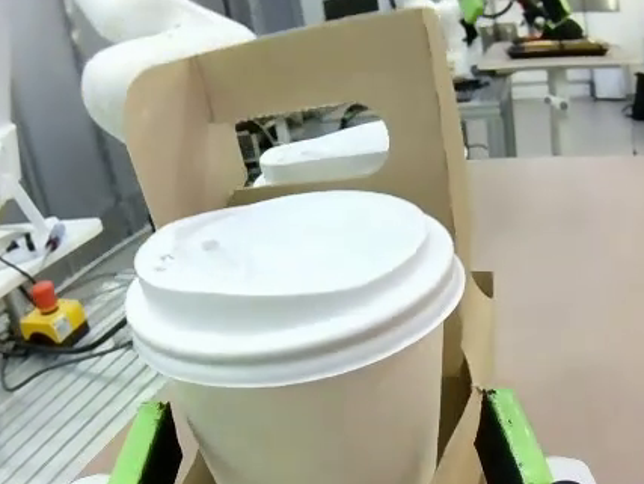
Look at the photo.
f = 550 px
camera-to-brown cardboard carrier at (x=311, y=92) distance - 6.7 inches
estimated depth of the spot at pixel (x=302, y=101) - 6.8 inches
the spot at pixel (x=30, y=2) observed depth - 110.7 inches
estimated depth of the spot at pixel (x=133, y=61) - 23.2 inches
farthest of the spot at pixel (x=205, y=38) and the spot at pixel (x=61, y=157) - The spot at pixel (x=61, y=157)
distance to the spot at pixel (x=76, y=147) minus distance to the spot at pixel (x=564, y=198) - 108.5 inches
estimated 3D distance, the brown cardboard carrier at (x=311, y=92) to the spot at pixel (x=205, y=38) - 21.2 inches
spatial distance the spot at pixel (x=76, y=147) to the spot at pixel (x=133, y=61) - 122.9 inches
